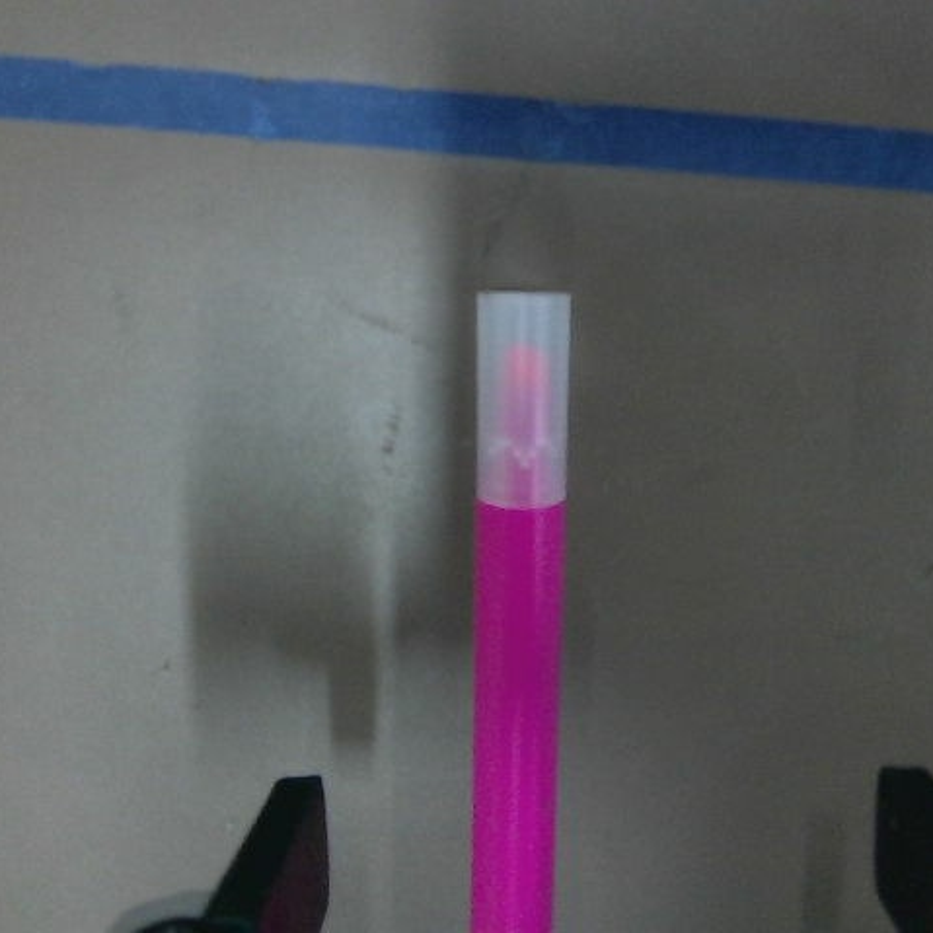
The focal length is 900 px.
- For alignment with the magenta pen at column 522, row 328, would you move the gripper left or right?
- left
